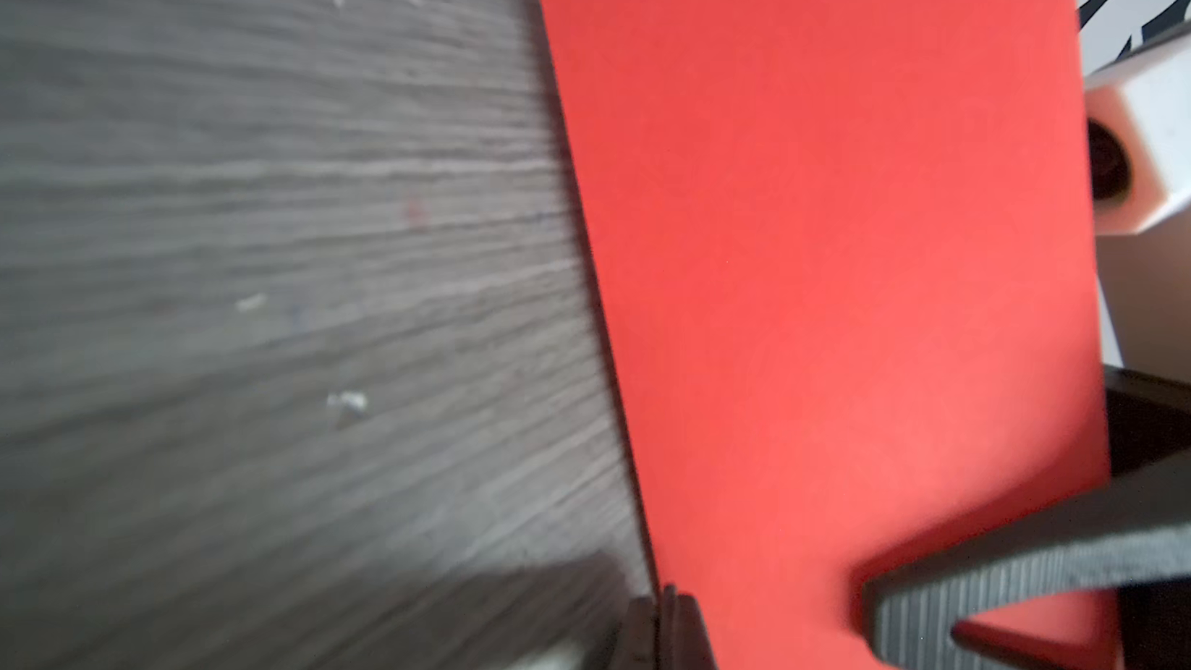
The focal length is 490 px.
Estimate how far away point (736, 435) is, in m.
0.092
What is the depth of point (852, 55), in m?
0.080
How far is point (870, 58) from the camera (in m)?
0.080
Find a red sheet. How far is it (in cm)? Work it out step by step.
Pixel: (825, 106)
Edges: (620, 381), (1098, 349)
Size in pixels = sqrt((1098 - 620)**2 + (381 - 349)**2) = 479 px
True size ~ 8.5 cm
Depth = focal length * true size / size in pixels = 490 * 8.5 / 479 = 8.7 cm
